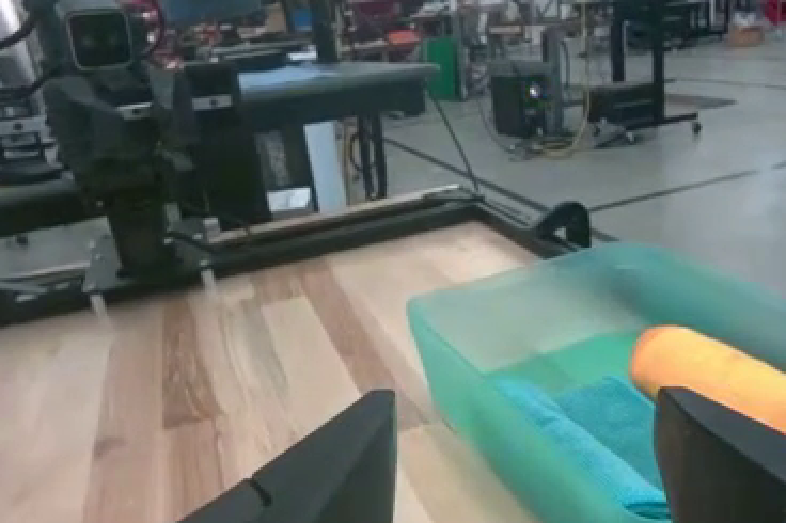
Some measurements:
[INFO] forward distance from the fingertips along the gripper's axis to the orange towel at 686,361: 11 inches
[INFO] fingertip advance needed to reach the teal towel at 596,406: 11 inches
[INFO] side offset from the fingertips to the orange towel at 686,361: 5 inches to the right
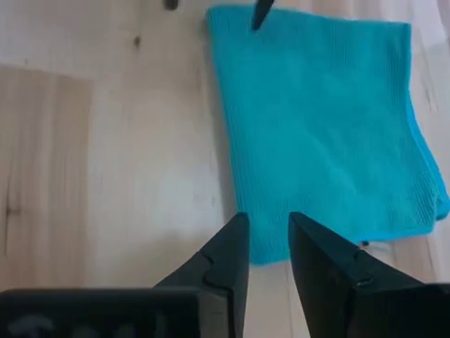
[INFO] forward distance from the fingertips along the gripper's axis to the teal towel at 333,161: 3 inches
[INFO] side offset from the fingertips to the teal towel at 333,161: 2 inches to the right
